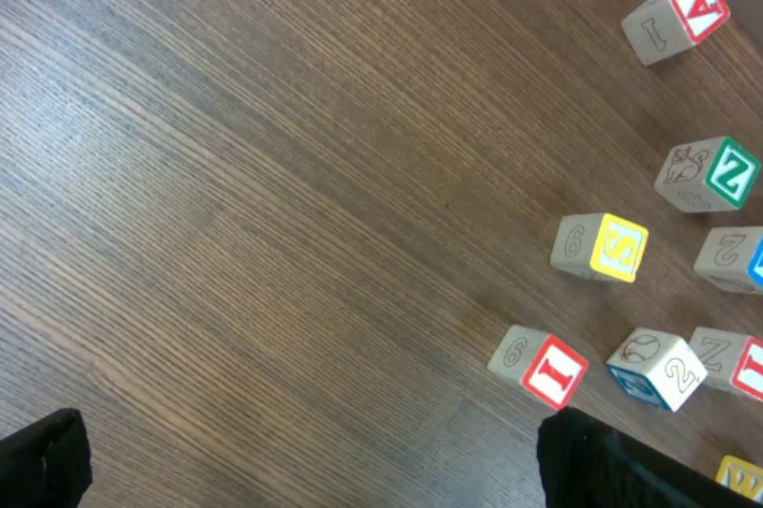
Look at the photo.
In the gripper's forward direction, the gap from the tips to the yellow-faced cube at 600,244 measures 15cm.
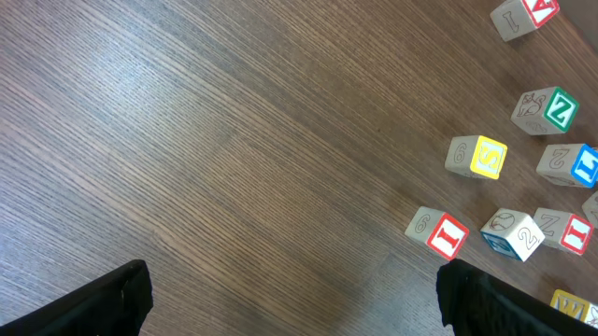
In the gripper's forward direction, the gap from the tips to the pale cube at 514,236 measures 13cm.
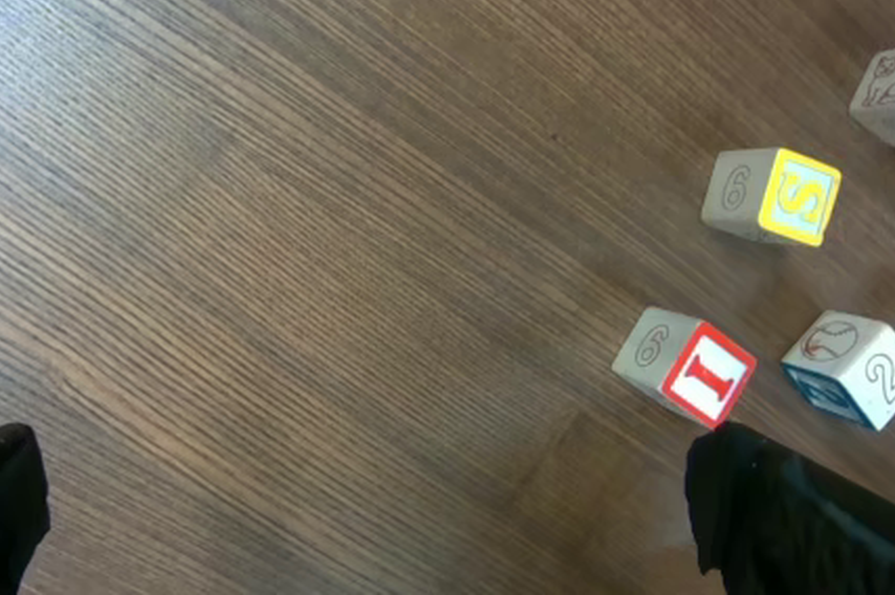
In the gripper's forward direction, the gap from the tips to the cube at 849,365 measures 13cm.
